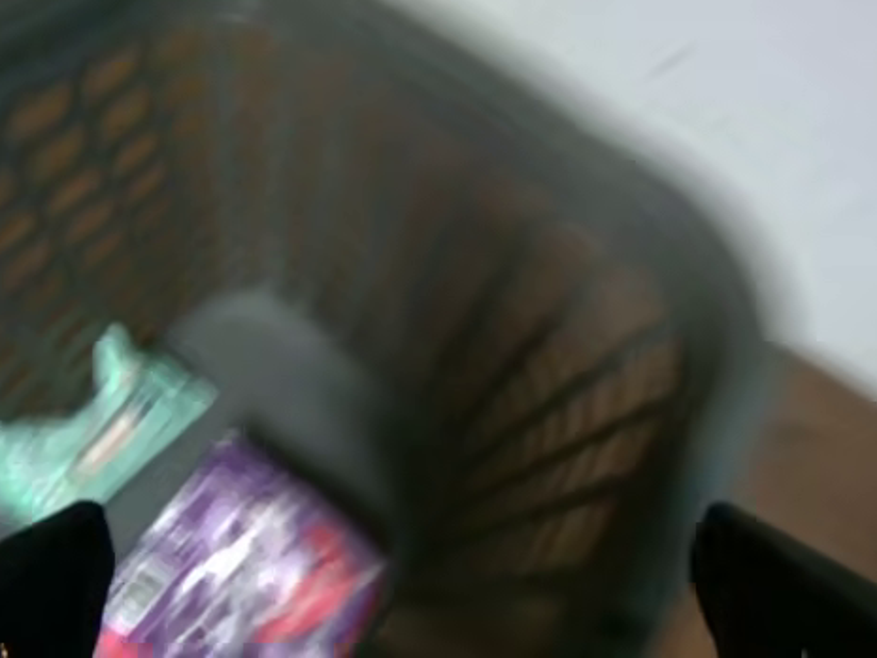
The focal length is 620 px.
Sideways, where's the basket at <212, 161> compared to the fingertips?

103 mm to the left

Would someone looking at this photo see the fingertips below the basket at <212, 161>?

yes

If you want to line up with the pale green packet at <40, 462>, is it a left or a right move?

left

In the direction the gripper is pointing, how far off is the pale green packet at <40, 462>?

196 mm

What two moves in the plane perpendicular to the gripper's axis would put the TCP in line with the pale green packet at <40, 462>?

198 mm to the left, 147 mm down

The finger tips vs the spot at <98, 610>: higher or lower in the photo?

higher

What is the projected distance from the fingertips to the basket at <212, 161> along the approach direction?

272 mm

